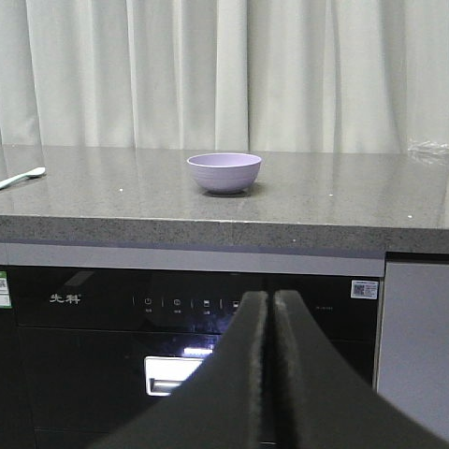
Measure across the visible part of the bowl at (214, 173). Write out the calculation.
Actual span ~ 11.5 cm
Endpoints: (191, 173), (257, 173)
Span in the image = 257 - 191 = 66 px
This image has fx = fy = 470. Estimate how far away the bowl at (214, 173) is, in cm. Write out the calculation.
Distance from the camera = focal length * actual span / span in the image = 470 * 11.5 / 66 = 81.9 cm
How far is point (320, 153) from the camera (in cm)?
126.7
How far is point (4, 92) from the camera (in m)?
1.311
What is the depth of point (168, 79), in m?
1.281
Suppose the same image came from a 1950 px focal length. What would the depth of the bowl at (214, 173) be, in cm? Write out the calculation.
Distance from the camera = focal length * actual span / span in the image = 1950 * 11.5 / 66 = 339.8 cm
